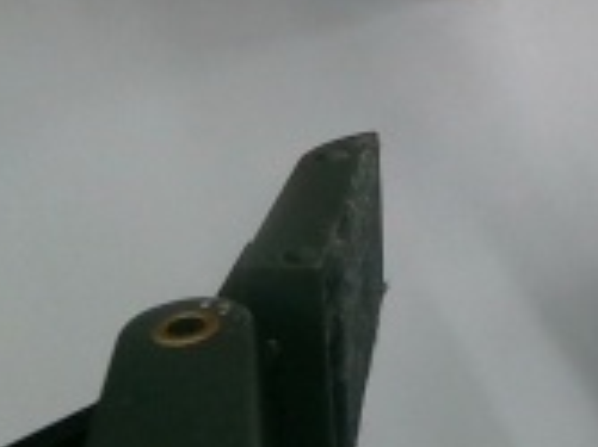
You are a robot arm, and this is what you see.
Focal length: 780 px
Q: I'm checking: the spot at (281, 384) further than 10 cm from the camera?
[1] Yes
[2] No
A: 2
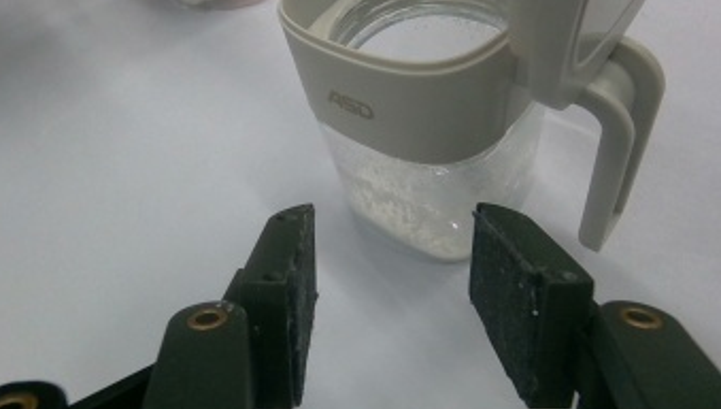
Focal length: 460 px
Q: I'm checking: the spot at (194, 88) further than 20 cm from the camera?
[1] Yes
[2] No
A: 1
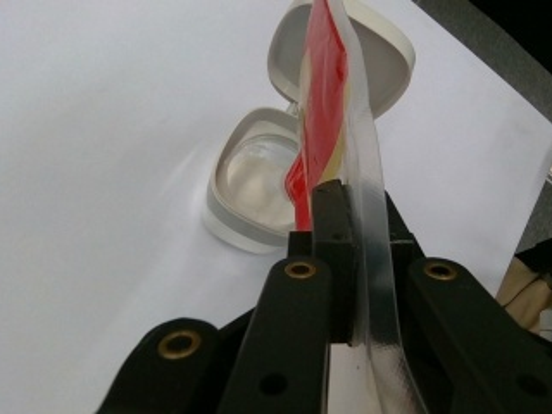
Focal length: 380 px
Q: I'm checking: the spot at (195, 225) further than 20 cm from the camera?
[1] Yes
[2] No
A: 1
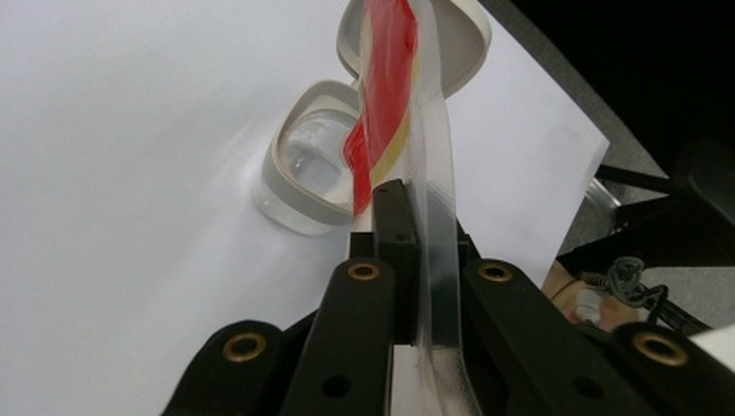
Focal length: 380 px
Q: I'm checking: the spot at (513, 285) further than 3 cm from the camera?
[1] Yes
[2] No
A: 1
